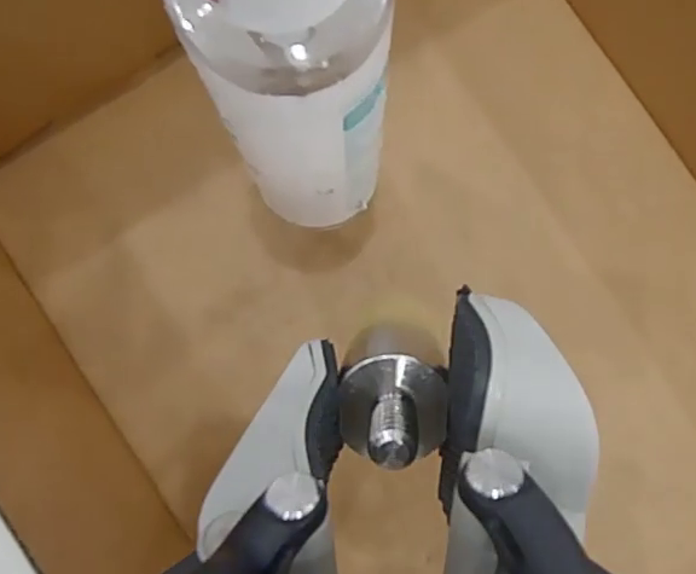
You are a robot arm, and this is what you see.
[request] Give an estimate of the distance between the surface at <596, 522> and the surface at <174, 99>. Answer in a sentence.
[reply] distance from the surface at <596, 522> to the surface at <174, 99> is roughly 192 mm
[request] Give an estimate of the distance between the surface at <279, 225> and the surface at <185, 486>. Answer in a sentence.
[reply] distance from the surface at <279, 225> to the surface at <185, 486> is roughly 86 mm
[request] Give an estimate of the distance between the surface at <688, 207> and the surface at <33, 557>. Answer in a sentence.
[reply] distance from the surface at <688, 207> to the surface at <33, 557> is roughly 207 mm
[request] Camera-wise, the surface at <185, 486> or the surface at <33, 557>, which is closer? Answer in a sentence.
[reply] Out of the surface at <185, 486> and the surface at <33, 557>, closest to the camera is the surface at <33, 557>.
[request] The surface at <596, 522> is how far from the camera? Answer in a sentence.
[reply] Seen from the camera, the surface at <596, 522> lies at a depth of 168 mm.
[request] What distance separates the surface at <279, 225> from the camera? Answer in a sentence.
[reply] The surface at <279, 225> appears at a camera distance of 191 mm.
